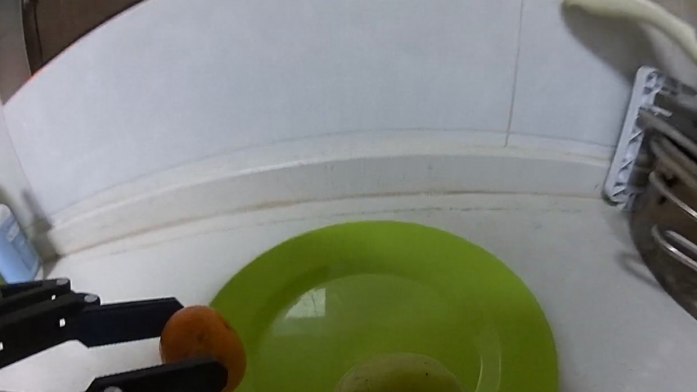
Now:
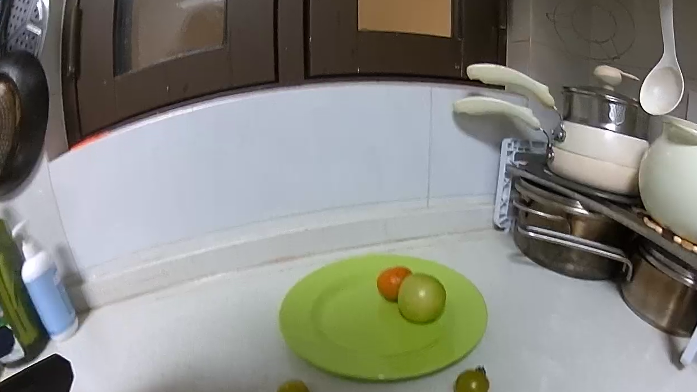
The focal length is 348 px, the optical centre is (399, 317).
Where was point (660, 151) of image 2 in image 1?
out of view
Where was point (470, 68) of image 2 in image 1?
out of view
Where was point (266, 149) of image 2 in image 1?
[238, 45]
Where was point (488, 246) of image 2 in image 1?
[589, 229]
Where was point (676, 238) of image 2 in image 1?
out of view
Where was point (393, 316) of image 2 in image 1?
hidden
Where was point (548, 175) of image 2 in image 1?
out of view
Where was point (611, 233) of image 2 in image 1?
out of view
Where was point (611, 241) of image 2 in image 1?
out of view
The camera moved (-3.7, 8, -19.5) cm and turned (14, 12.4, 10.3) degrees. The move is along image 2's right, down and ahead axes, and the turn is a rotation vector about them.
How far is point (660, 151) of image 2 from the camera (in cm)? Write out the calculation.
In image 1: out of view, so can't triangulate
Depth: about 26.9 cm
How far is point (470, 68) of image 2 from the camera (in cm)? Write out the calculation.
In image 1: out of view, so can't triangulate
Depth: about 38.6 cm
